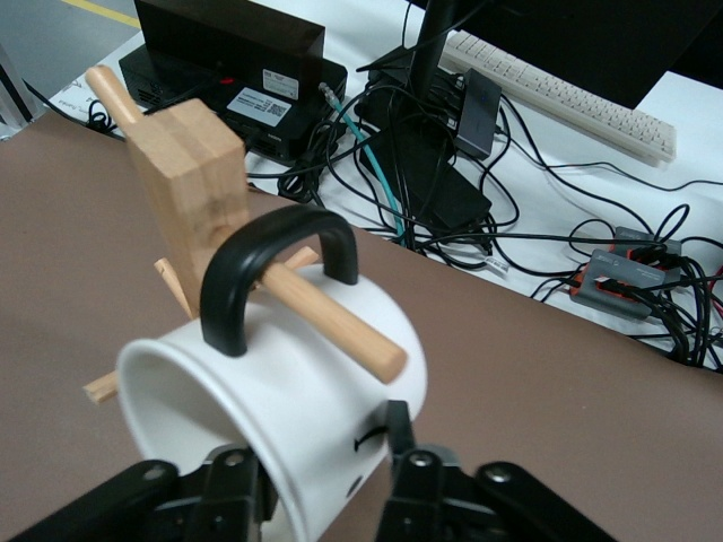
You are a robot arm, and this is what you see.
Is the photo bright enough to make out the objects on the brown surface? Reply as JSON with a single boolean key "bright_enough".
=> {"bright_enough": true}
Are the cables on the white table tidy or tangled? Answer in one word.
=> Tangled
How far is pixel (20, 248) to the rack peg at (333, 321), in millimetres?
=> 505
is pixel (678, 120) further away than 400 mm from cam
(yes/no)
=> Yes.
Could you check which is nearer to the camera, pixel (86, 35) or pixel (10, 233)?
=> pixel (10, 233)
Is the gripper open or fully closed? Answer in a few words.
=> Open, jaws apart
